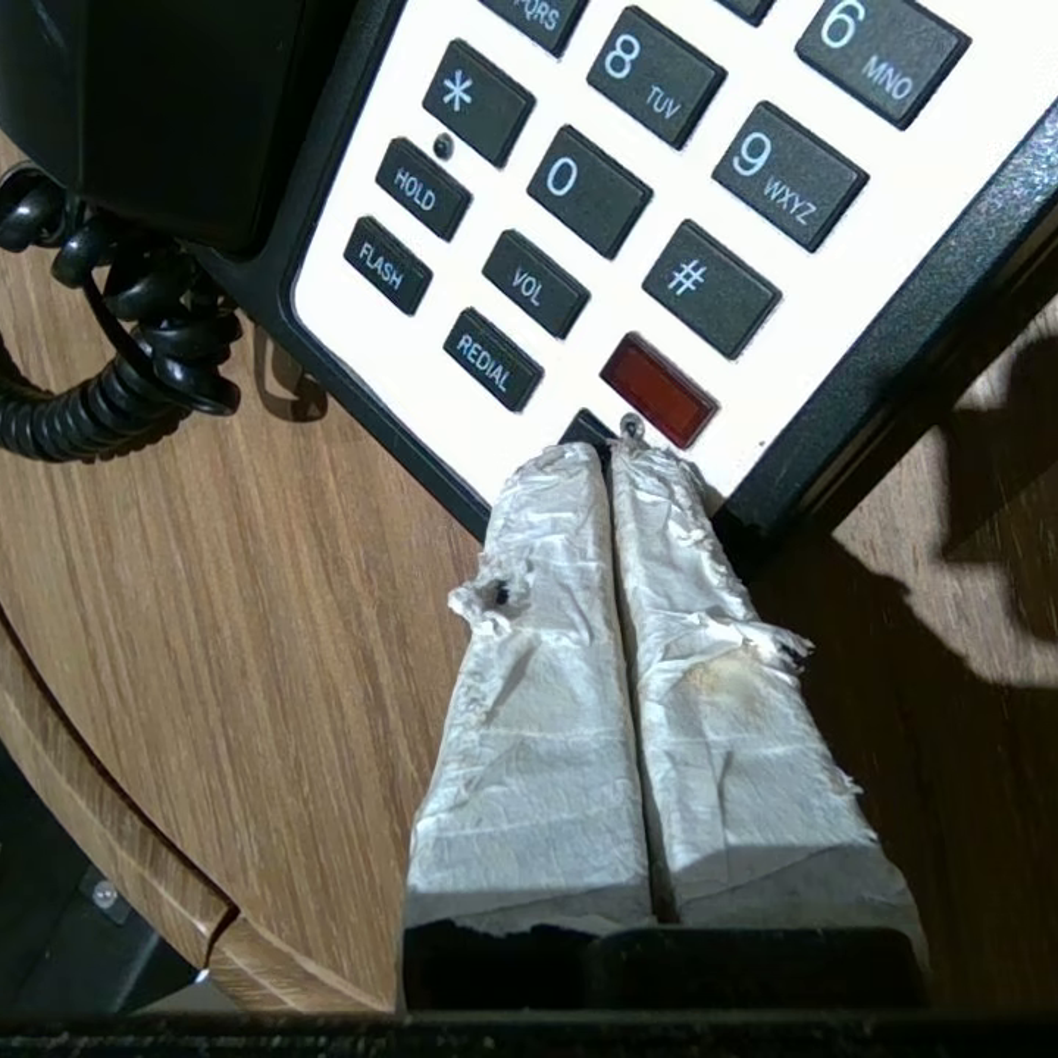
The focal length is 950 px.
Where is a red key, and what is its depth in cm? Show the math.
Pixel: (659, 390)
Opposite edges: (615, 351), (702, 431)
Size in pixels = sqrt((702 - 615)^2 + (431 - 351)^2) = 118 px
Actual size ≈ 1.5 cm
Distance = focal length * actual size / size in pixels = 950 * 1.5 / 118 = 12.1 cm
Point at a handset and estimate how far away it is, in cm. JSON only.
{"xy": [150, 102], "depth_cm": 12.1}
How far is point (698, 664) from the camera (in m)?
0.090
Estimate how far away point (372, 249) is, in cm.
13.4
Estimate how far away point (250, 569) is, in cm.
20.5
